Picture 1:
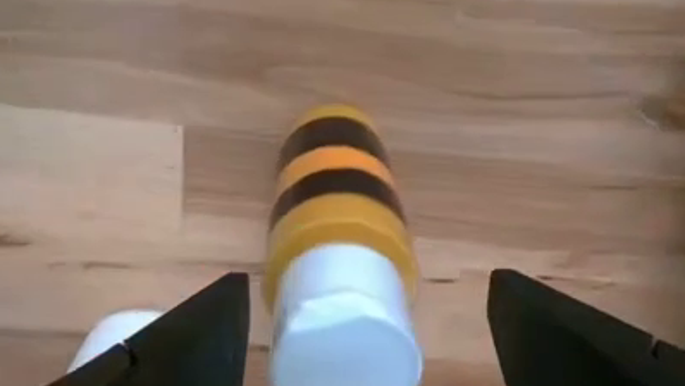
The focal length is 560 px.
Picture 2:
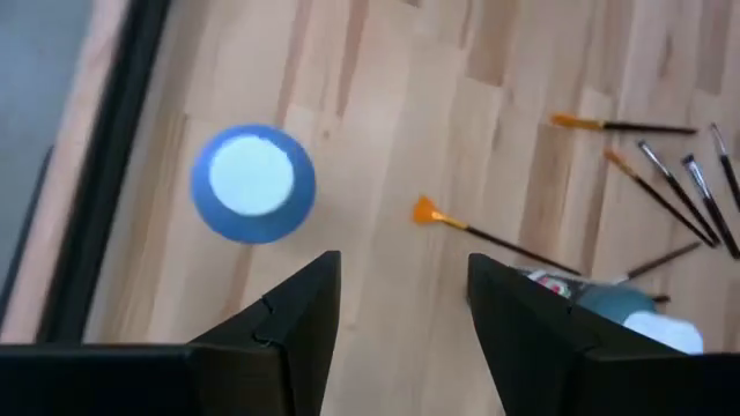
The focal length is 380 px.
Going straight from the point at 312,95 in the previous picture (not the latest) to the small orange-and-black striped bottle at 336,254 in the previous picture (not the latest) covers 84 mm.
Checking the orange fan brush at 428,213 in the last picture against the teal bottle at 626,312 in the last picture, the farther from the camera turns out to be the orange fan brush.
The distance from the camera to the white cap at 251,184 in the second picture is 123 mm.
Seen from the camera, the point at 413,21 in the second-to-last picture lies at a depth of 167 mm.
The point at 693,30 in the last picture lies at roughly 402 mm from the camera.
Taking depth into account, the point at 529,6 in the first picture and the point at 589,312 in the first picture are 111 mm apart.
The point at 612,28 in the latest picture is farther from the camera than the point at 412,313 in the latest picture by 63 mm.
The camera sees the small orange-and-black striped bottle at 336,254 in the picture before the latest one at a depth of 104 mm.
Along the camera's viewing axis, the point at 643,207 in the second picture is 378 mm out.
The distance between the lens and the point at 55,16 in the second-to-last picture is 163 mm.
